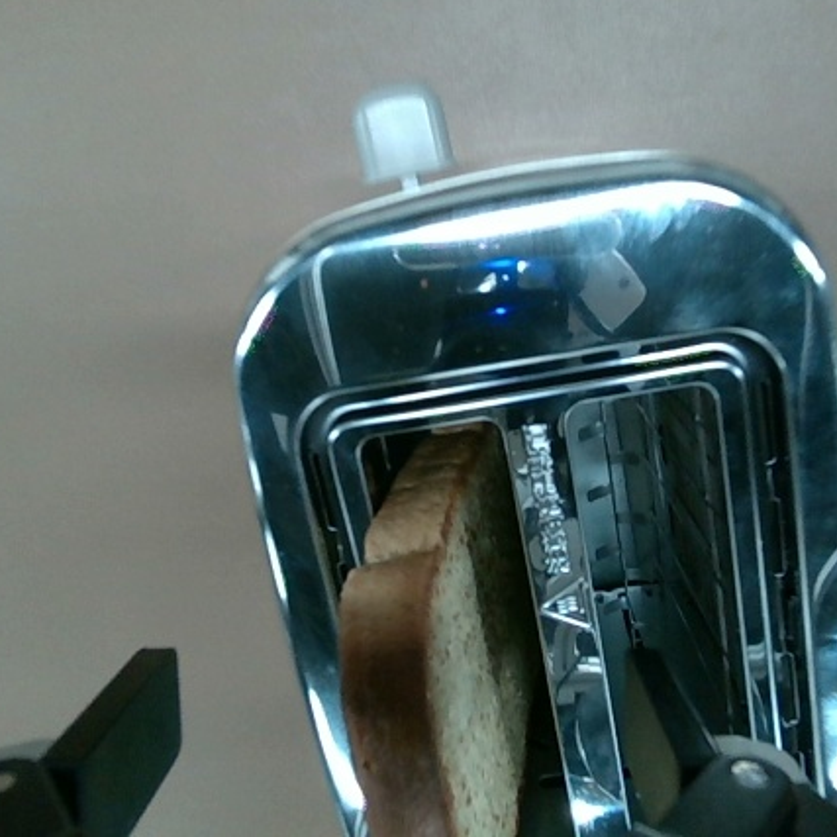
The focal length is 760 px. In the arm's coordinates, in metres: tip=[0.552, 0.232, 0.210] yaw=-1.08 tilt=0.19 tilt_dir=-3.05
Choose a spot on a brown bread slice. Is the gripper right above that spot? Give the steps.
Brown bread slice: at (438, 636)
Where the gripper would land: (403, 662)
Offset right in the picture: about 0.007 m
Offset up in the picture: about 0.002 m
Picture right, in the arm's axes = (cos(yaw), sin(yaw)) = (cos(-1.08), sin(-1.08)) = (0.471, -0.882)
Picture up, in the arm's axes = (-sin(yaw), cos(yaw)) = (0.882, 0.471)
Move = offset right * picture right + offset up * picture up = 0.007 * (0.471, -0.882) + 0.002 * (0.882, 0.471) = (0.005, -0.005) m
Target = tip + move = (0.552, 0.232) + (0.005, -0.005) = (0.557, 0.227) m
Distance to move = sqrt(0.005^2 + (-0.005)^2) = 0.007 m
Lined up (within 0.02 m)? 0.007 < 0.02, so yes
